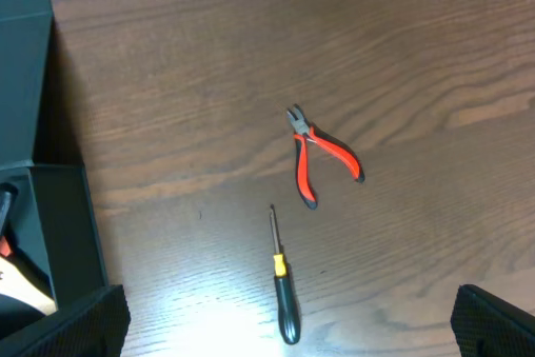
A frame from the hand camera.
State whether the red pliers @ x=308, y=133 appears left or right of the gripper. right
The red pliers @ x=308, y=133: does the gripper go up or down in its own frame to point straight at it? down
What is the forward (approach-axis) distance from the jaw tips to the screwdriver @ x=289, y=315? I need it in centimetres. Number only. 20.7
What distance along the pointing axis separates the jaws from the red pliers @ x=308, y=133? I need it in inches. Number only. 11.2
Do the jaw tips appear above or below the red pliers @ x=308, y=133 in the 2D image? below
